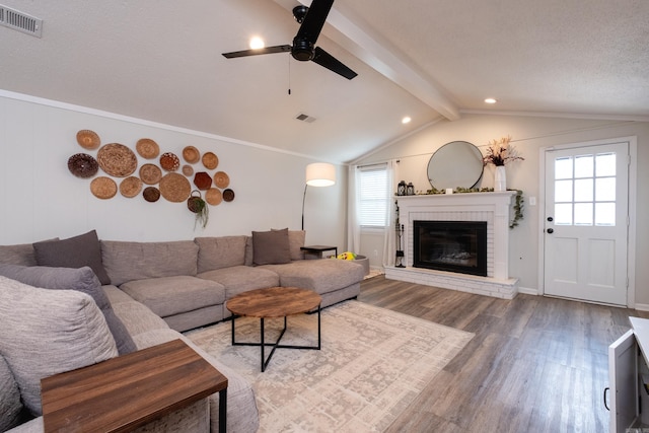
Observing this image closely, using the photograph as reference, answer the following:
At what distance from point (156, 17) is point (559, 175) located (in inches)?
199

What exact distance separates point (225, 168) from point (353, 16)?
2736mm

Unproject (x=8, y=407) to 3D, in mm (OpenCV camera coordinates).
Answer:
(-996, 601, 898)

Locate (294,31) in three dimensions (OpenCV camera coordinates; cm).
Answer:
(-29, -178, 274)

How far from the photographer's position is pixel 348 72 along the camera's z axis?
235 cm

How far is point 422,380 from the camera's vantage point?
2.07m

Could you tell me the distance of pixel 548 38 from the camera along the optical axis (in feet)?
7.18

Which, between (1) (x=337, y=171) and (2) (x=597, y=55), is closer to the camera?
(2) (x=597, y=55)

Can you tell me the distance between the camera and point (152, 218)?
11.9ft

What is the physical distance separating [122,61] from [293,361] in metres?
3.06

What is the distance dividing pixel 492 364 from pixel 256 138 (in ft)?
13.4

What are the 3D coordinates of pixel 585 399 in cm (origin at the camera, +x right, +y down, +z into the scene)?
(171, 120, 187)

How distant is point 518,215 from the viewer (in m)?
4.23

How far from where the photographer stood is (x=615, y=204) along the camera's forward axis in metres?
3.62

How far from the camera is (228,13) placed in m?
2.37

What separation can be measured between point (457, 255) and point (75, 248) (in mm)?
5075

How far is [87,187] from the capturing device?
3.15m

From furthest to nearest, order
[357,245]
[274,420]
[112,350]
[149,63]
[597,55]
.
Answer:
[357,245] → [149,63] → [597,55] → [274,420] → [112,350]

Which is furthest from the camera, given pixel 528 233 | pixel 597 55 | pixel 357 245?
pixel 357 245

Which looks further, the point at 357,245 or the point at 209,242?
the point at 357,245

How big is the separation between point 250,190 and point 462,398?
3.82m

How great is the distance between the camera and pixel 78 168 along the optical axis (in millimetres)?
3059

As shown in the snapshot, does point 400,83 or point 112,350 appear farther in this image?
point 400,83
